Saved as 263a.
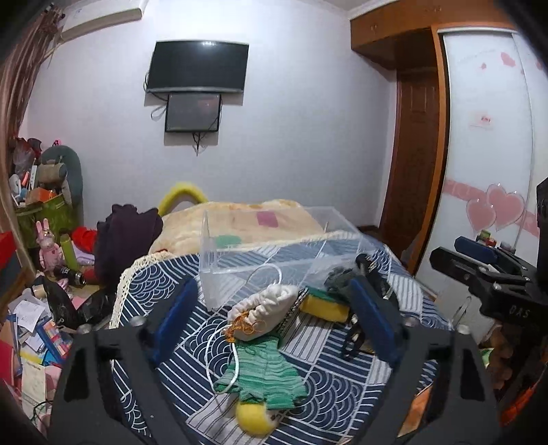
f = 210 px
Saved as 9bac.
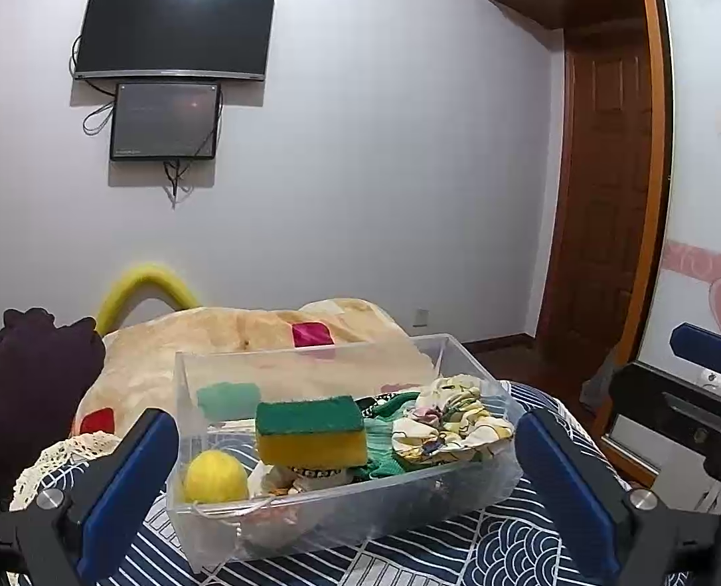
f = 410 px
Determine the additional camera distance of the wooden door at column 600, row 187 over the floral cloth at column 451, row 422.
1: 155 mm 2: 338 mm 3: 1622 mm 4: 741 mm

3

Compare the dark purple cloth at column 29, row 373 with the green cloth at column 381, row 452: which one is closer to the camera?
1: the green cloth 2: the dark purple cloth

1

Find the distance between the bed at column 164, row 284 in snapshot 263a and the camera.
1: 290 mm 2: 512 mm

1

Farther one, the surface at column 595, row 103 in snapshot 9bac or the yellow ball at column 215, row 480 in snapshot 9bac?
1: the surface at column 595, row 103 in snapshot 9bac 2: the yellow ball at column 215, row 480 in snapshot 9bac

1

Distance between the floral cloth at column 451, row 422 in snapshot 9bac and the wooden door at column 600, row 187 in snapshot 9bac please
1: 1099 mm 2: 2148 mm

2

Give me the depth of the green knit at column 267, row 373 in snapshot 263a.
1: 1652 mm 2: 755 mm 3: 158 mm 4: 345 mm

3

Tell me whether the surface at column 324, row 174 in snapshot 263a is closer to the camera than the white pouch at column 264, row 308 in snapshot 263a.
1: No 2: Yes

1

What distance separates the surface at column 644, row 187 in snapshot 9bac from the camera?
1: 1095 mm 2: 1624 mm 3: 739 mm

2

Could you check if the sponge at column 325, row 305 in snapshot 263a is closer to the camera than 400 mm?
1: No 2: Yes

2

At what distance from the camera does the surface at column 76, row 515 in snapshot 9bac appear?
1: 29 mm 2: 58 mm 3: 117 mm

2

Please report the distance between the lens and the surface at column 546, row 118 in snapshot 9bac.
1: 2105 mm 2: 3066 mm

1

